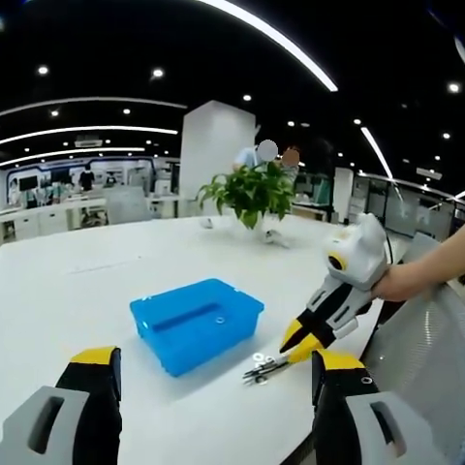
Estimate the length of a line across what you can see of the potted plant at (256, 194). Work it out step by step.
Real size ≈ 32.4 cm
Edges: (217, 208), (291, 182)
Apparent size = √((291 − 217)² + (208 − 182)²) = 78 px
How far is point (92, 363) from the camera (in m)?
0.074
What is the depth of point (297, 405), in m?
0.177
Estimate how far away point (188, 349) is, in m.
0.213
